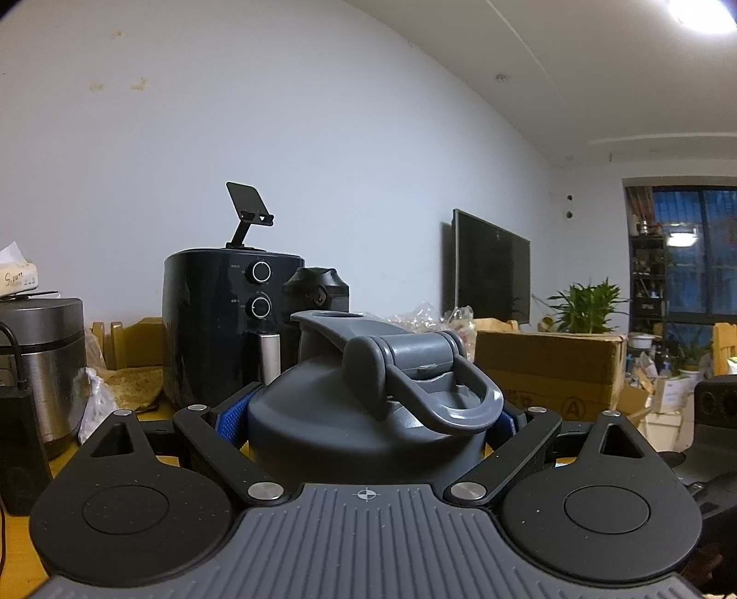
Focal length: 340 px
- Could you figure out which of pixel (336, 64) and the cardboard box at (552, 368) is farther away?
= pixel (336, 64)
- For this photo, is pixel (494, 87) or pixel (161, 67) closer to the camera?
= pixel (161, 67)
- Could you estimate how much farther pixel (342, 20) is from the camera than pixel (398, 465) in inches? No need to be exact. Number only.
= 41
